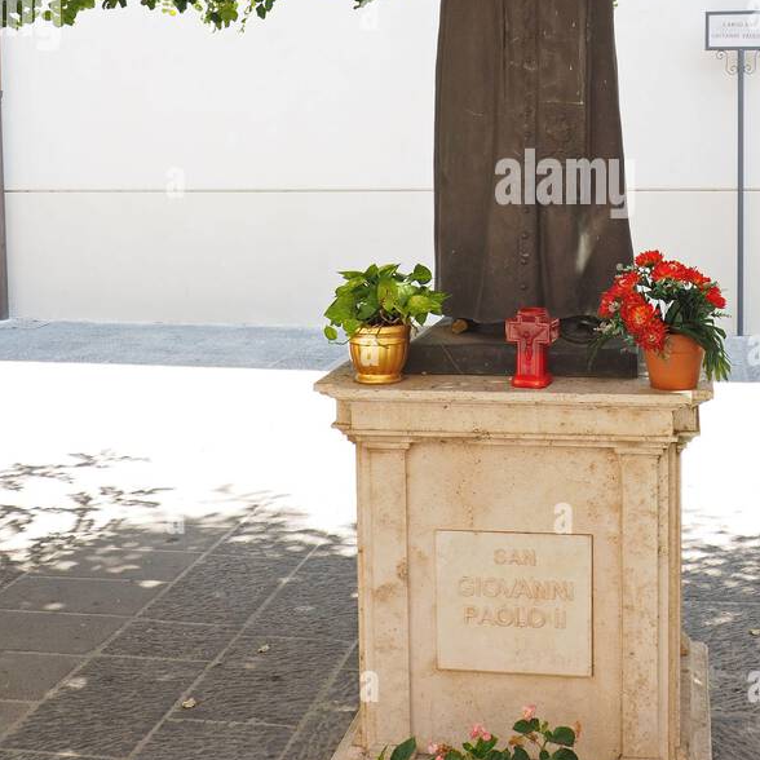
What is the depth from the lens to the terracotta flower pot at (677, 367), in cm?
310.7
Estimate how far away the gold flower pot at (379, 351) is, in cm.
320.5
